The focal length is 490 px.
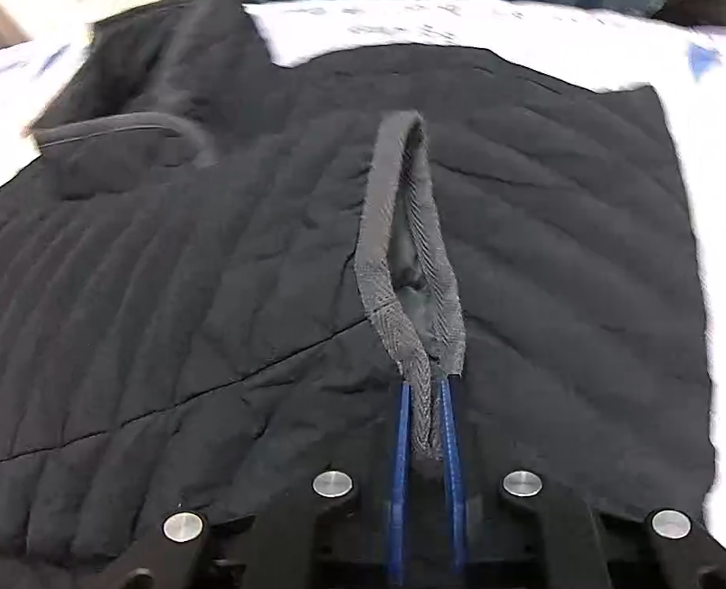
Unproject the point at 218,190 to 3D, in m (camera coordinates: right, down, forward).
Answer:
(-0.075, -0.052, 0.239)

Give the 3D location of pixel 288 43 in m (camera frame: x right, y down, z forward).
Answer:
(-0.058, -0.178, 0.313)

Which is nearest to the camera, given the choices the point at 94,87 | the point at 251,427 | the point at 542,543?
the point at 542,543

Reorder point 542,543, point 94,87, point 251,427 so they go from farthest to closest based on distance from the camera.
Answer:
point 94,87 > point 251,427 > point 542,543

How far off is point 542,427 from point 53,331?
0.221 metres

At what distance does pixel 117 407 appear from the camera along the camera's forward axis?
0.185 meters

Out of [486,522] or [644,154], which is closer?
[486,522]

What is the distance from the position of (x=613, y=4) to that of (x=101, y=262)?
0.695 m

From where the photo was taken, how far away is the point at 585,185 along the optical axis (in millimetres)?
199

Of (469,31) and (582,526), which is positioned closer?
(582,526)

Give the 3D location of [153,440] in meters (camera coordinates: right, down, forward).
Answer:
(-0.085, 0.059, 0.176)

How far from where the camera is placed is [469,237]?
0.200m

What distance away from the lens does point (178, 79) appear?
25.3 centimetres

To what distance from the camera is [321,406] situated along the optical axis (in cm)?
16.3

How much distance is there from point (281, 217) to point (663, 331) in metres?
0.175

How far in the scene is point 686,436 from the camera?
0.149m

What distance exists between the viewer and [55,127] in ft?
0.775

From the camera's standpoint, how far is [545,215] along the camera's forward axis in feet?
0.652

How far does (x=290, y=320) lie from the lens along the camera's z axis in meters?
0.187

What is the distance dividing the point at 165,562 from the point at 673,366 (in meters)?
0.184

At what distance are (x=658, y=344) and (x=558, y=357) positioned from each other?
45 mm

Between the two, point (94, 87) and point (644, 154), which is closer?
point (644, 154)

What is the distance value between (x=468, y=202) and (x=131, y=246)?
0.165 meters
